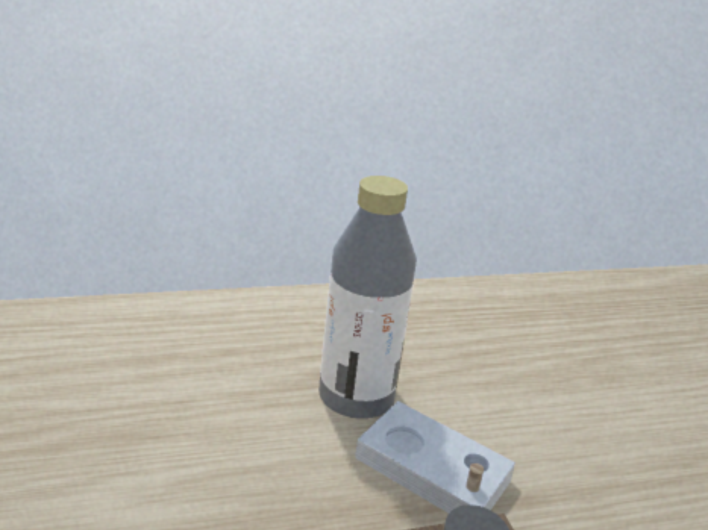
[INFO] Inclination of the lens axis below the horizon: 29 deg
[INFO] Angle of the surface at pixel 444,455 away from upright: 90 deg
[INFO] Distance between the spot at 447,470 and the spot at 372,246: 14 cm
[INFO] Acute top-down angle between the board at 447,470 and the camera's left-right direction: 34 deg
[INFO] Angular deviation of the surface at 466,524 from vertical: 90 deg
